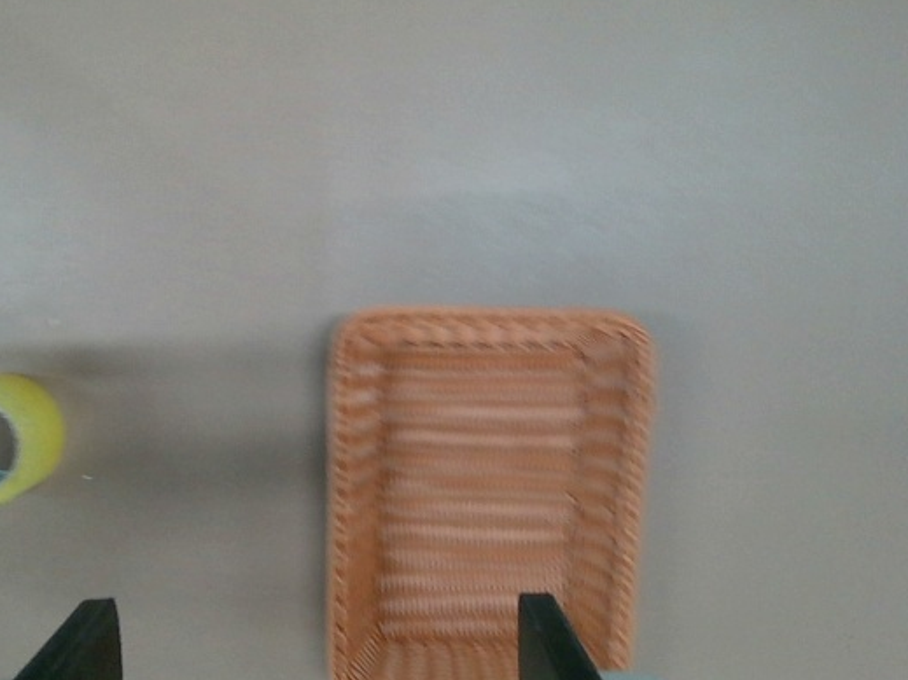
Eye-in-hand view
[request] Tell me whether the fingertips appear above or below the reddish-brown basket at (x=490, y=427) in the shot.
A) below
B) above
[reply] A
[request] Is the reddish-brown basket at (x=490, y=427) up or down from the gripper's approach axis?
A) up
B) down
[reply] B
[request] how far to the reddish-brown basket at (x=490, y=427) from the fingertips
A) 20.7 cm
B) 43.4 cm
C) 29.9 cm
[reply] B
